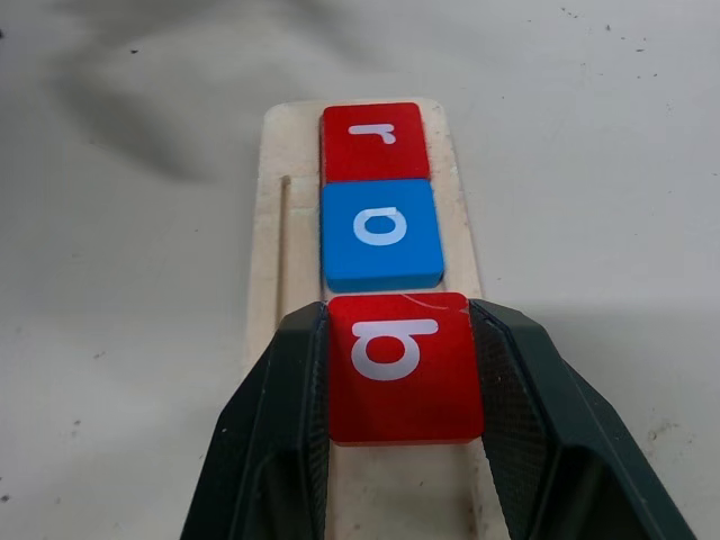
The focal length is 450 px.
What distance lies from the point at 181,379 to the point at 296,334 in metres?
0.047

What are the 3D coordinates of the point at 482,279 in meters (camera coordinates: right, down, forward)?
(0.036, 0.003, 0.123)

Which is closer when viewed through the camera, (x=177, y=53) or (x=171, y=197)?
(x=171, y=197)

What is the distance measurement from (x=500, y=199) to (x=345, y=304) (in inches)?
2.63

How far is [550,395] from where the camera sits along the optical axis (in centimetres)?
6.5

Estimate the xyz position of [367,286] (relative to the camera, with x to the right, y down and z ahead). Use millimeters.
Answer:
(4, 4, 114)

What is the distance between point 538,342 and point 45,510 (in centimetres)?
11.1

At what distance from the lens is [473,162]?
14.3 centimetres

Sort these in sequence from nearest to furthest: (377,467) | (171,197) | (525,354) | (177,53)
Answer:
(525,354) < (377,467) < (171,197) < (177,53)

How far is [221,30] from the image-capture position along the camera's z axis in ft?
0.576

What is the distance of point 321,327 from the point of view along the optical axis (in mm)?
86

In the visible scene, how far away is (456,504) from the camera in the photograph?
97 mm

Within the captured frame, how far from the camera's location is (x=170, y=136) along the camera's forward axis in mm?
149

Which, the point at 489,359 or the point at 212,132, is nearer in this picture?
the point at 489,359

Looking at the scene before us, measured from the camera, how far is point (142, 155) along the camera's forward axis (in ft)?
0.478

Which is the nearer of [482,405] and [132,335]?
[482,405]

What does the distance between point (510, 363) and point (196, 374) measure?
0.252ft

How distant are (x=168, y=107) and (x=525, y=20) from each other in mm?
143

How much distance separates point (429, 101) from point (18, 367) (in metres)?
0.145

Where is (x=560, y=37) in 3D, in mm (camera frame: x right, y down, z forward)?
(81, -91, 171)

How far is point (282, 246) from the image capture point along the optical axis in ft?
0.408

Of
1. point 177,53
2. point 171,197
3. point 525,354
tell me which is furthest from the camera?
point 177,53

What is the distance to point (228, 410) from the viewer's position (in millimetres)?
66
